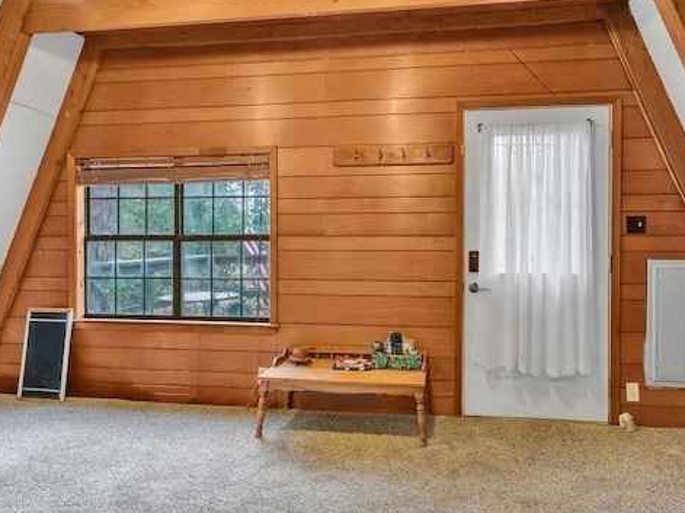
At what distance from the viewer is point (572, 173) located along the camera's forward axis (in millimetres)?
2642

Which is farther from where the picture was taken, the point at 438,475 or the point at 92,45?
the point at 92,45

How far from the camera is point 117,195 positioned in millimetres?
3505

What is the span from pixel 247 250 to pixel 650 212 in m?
2.49

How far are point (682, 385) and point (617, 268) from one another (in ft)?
2.50

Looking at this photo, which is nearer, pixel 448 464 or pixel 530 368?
pixel 448 464

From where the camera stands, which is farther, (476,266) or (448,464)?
(476,266)

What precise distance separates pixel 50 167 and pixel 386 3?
8.02 ft

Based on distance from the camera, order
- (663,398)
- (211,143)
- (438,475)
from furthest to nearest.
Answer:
(211,143) > (663,398) > (438,475)

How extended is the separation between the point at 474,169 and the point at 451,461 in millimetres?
1627

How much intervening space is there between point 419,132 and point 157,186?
5.95 feet

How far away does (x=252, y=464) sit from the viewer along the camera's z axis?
7.73 ft

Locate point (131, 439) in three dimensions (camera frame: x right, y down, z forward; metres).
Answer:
(-1.12, 0.98, 2.70)

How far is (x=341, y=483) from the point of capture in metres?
2.14

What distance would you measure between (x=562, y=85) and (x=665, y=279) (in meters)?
1.27

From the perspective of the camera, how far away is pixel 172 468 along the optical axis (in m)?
2.35

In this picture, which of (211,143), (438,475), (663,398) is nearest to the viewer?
(438,475)

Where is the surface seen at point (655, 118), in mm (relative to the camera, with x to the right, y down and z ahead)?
(1701, -752, 2486)

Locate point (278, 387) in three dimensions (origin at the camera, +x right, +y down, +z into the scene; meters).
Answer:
(-0.34, 0.71, 2.66)

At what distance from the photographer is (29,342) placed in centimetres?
347

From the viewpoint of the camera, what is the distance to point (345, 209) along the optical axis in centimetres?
303

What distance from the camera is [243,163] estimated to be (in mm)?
3154

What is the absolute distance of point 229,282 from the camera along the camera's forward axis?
3.33 m
